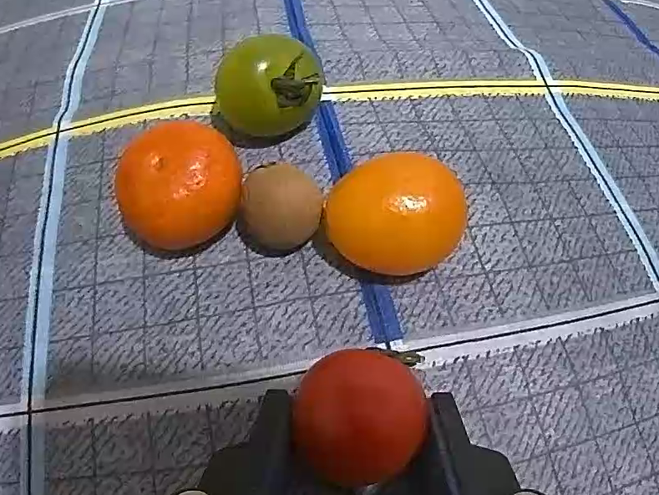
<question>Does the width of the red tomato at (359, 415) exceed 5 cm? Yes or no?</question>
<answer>no</answer>
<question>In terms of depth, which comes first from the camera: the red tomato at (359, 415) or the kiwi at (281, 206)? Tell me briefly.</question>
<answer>That's the red tomato.</answer>
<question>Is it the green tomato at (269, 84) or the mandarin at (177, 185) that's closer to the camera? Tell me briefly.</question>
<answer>That's the mandarin.</answer>
